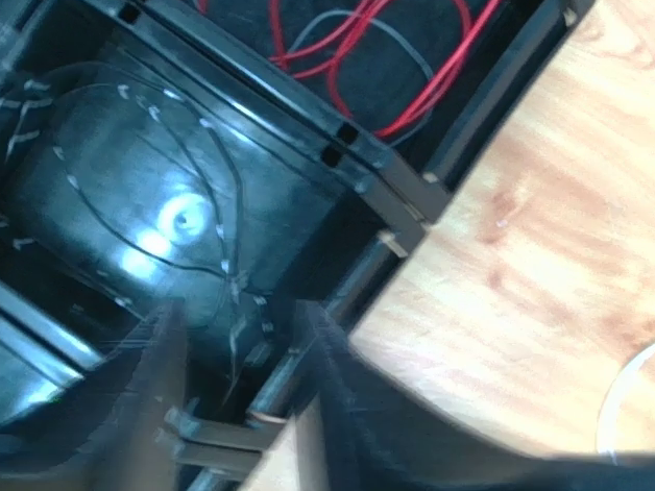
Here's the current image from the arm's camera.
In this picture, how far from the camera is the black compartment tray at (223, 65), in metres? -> Maybe 0.240 metres.
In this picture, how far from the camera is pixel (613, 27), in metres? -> Maybe 0.333 metres.
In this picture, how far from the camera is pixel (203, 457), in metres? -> Maybe 0.262 metres.
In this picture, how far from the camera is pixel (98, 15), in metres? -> Maybe 0.238 metres.
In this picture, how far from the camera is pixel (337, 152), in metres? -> Maybe 0.247 metres.
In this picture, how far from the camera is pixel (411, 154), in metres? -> Maybe 0.304 metres.
